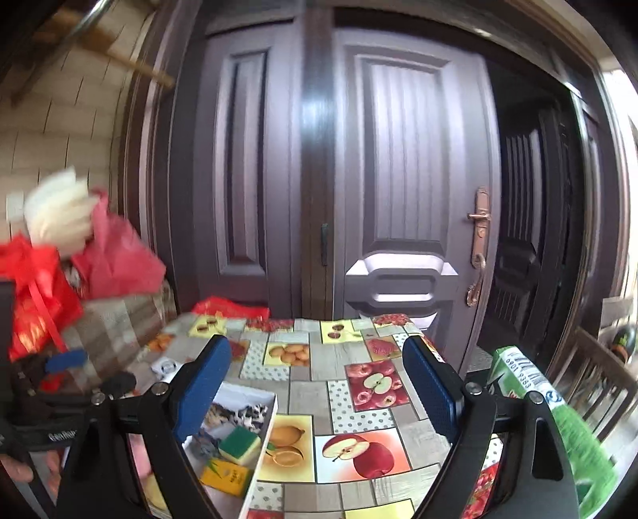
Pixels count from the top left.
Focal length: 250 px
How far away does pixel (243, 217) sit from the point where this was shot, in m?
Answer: 0.96
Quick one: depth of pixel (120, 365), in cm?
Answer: 53
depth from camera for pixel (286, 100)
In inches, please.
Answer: 32
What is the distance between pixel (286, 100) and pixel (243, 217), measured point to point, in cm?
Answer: 52
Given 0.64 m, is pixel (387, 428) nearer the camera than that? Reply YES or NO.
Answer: YES
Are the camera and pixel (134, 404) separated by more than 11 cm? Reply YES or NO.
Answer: NO
